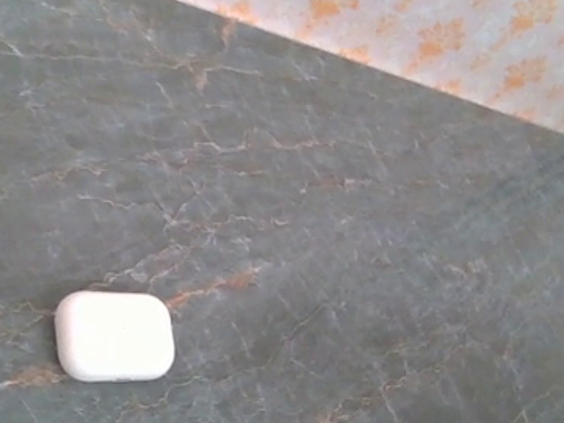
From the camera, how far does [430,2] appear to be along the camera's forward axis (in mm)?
612

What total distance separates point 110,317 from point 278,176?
0.649ft

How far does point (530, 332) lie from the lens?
0.534 metres

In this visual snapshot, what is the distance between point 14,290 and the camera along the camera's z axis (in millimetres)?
287

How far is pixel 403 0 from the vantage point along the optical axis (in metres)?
0.601

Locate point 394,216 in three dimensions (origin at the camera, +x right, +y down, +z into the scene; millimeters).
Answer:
(88, 5, 510)

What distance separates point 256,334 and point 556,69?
0.558 meters

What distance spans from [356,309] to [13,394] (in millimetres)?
237

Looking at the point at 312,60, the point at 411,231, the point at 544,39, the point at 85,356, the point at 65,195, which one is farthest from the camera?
the point at 544,39

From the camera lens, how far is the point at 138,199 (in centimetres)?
36.4

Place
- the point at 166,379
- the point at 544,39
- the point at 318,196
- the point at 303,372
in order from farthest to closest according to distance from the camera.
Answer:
the point at 544,39 → the point at 318,196 → the point at 303,372 → the point at 166,379

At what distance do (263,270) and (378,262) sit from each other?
0.109m

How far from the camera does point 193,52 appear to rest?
18.58 inches

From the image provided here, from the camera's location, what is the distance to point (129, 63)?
423 mm

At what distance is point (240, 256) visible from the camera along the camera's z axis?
0.388m

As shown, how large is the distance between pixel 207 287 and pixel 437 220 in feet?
0.845

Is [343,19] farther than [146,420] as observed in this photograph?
Yes

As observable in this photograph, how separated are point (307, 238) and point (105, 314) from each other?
0.596 feet

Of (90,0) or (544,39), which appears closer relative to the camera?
(90,0)

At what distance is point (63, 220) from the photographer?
32.5 centimetres

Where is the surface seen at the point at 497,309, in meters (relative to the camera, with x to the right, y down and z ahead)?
(0.174, 0.081, 0.525)

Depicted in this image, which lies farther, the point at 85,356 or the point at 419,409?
the point at 419,409

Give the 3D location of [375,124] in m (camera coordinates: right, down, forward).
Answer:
(0.081, -0.076, 0.569)
